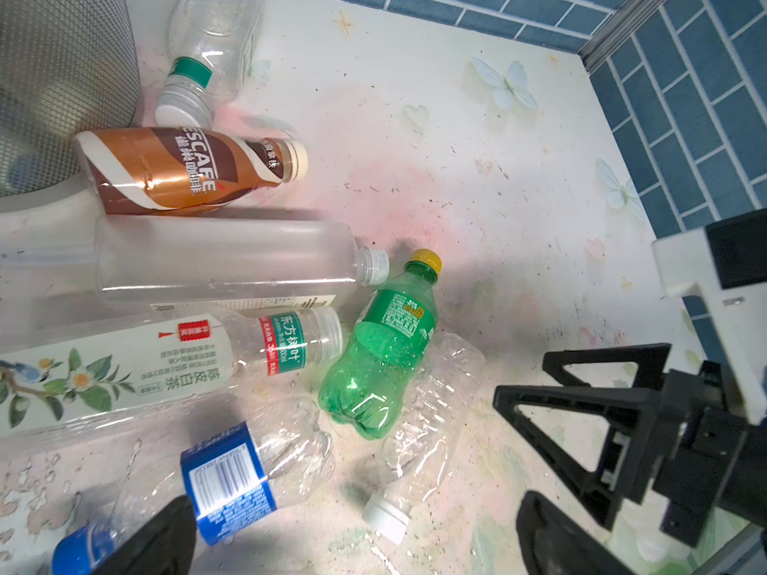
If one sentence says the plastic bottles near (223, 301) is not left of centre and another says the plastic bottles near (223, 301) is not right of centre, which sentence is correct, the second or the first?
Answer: The second
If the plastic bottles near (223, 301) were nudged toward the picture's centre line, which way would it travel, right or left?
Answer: Right
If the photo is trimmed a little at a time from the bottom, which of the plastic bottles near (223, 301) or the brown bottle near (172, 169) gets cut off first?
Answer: The plastic bottles
